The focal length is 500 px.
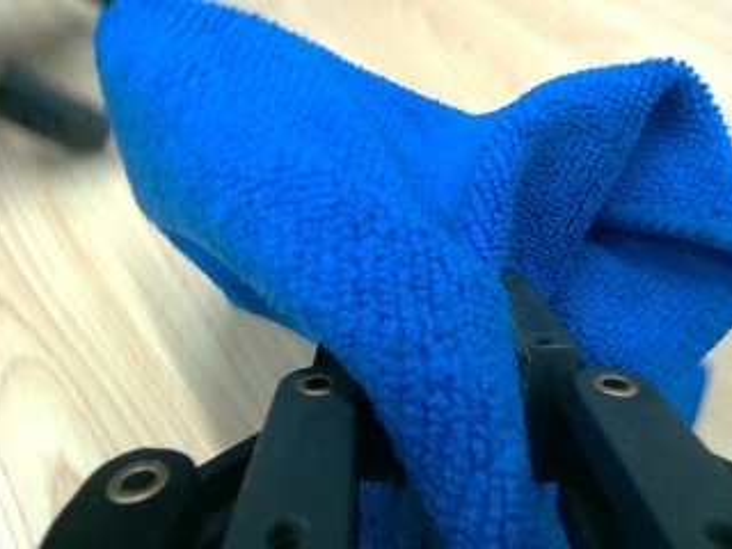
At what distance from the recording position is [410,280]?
0.229 feet

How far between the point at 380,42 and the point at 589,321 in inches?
7.89

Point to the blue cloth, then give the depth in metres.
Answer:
(367, 229), 0.073 metres

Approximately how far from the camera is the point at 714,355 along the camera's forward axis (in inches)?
6.08

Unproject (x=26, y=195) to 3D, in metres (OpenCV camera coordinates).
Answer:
(-0.138, -0.032, 0.209)

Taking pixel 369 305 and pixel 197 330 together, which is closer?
pixel 369 305

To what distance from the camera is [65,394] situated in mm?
160

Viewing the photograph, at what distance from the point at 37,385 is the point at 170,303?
0.151 ft

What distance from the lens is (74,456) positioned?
0.149 m

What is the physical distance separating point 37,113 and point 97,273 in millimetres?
75

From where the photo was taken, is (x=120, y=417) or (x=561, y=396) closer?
(x=561, y=396)

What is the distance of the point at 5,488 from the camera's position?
0.145 m

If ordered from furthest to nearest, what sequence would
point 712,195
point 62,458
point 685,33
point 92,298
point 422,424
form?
point 685,33
point 92,298
point 62,458
point 712,195
point 422,424

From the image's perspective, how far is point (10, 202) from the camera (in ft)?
0.678

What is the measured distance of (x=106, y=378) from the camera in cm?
16.2

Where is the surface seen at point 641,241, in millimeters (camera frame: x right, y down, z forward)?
(65, -8, 114)

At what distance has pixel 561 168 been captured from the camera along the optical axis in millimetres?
100
